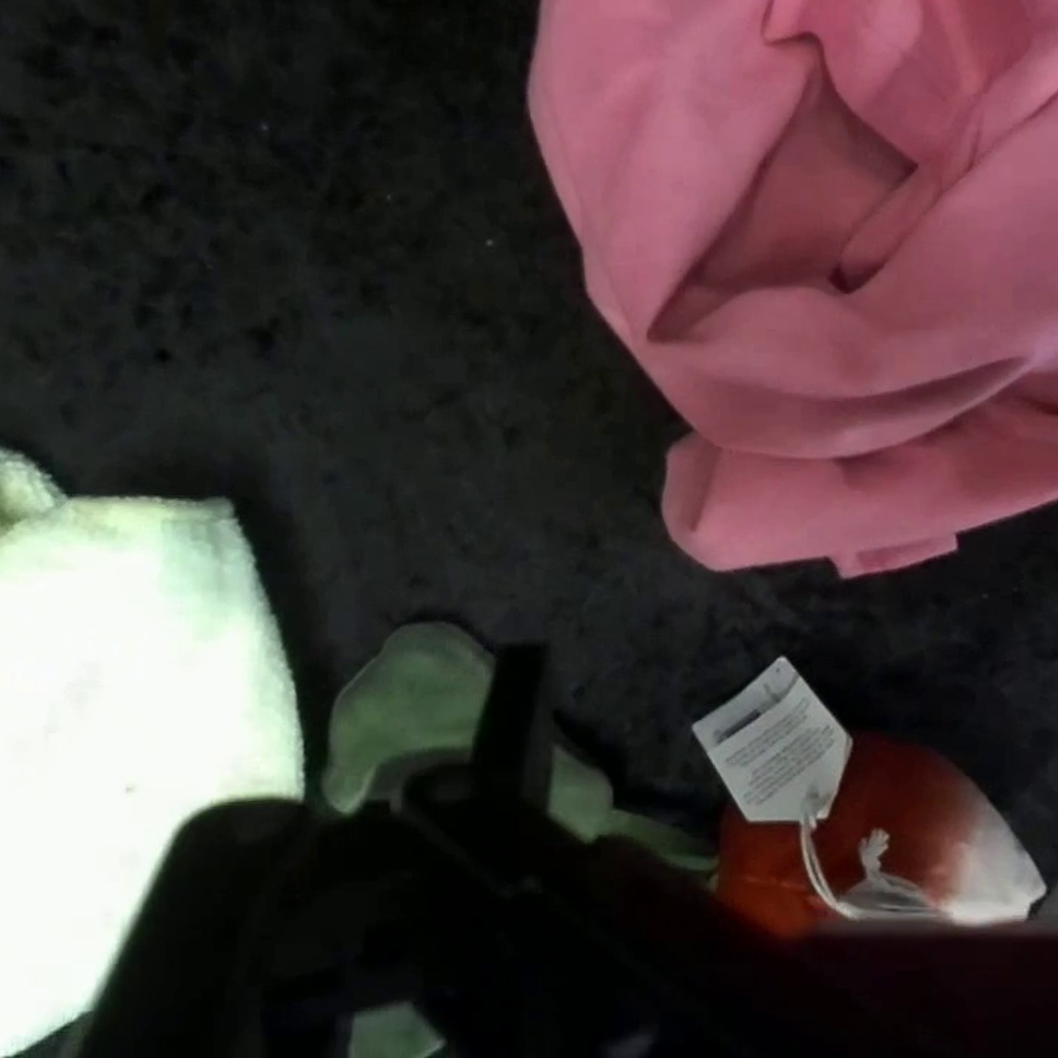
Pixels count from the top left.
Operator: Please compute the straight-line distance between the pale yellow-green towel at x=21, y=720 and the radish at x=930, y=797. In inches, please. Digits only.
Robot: 8.2
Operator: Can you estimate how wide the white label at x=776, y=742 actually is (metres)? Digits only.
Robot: 0.033
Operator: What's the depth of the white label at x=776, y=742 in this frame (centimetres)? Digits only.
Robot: 27.8
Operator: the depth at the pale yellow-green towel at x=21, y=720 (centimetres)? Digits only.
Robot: 23.5
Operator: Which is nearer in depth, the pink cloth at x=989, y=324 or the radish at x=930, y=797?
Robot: pink cloth
